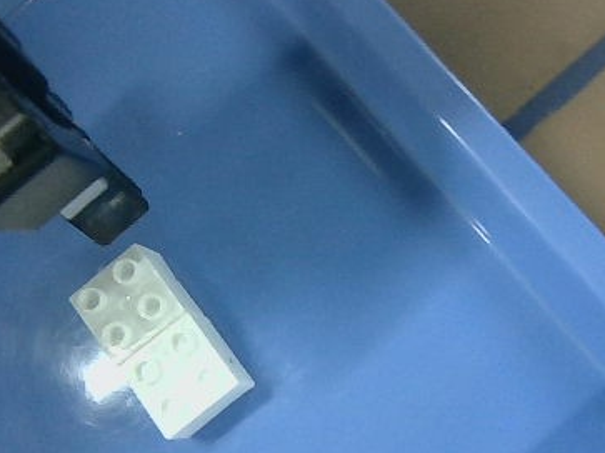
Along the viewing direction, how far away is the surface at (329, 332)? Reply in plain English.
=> The z-distance from the camera to the surface at (329, 332) is 27.8 centimeters.
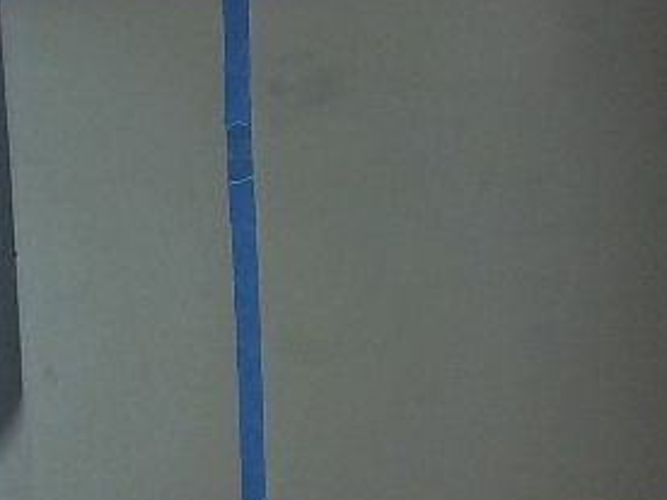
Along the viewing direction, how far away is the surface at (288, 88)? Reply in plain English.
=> The z-distance from the camera to the surface at (288, 88) is 44.2 centimeters.
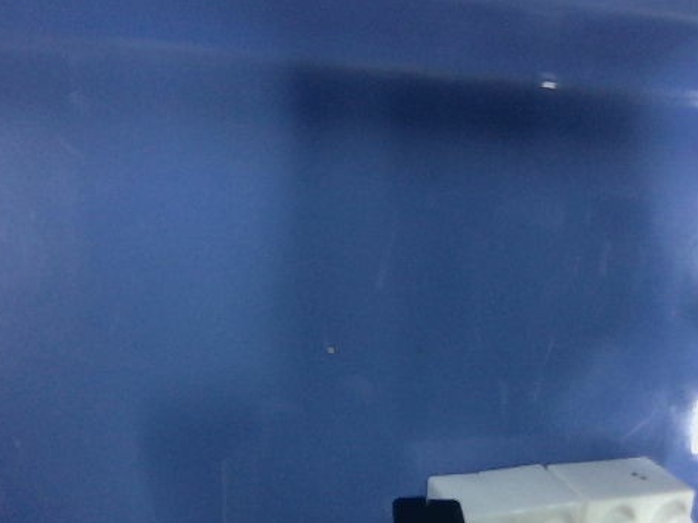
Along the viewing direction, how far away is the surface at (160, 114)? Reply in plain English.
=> The z-distance from the camera to the surface at (160, 114) is 13.7 centimeters.
